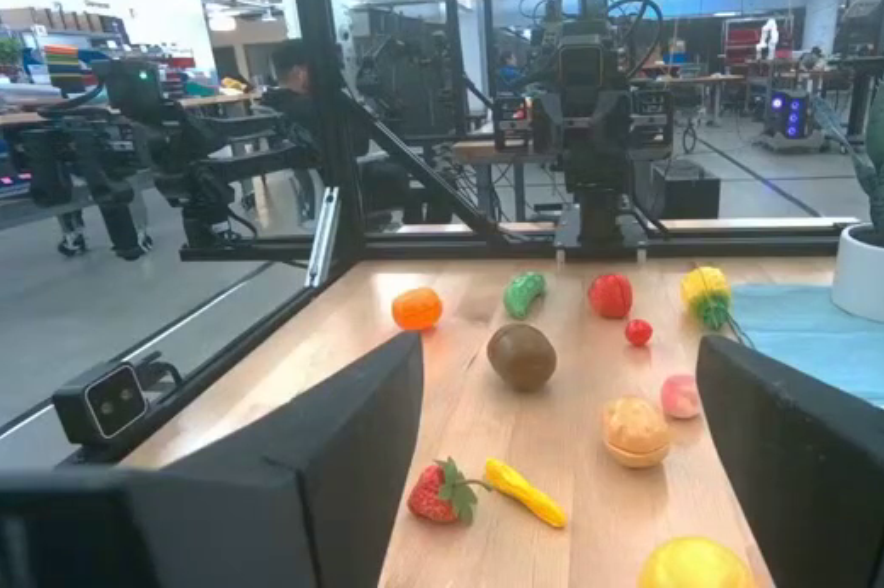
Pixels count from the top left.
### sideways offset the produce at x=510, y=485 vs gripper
1.1 cm left.

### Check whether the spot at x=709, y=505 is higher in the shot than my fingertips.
No.

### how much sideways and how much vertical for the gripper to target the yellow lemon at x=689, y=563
It needs 6.7 cm right and 14.6 cm down.

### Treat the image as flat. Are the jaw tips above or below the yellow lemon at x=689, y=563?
In the image, the jaw tips are above the yellow lemon at x=689, y=563.

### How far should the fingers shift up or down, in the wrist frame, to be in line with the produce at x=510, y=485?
Shift 18.6 cm down to line up.

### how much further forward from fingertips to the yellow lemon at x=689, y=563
Looks like 8.6 cm.

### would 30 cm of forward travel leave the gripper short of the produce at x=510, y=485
no

